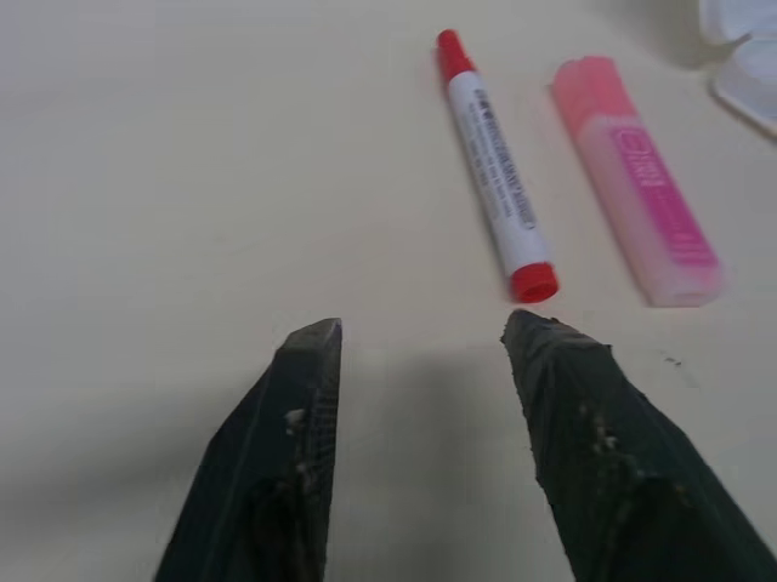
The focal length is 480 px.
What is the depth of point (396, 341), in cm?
12.7
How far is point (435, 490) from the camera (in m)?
0.10
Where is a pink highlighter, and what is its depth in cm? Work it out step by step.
Location: (675, 266)
Opposite edges: (601, 201), (665, 167)
Apparent size = √((665 - 601)² + (201 - 167)²) = 72 px
Actual size ≈ 2.3 cm
Depth = focal length × actual size / apparent size = 480 × 2.3 / 72 = 15.3 cm
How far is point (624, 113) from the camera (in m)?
0.17
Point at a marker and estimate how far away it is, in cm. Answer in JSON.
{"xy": [529, 273], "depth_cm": 13.5}
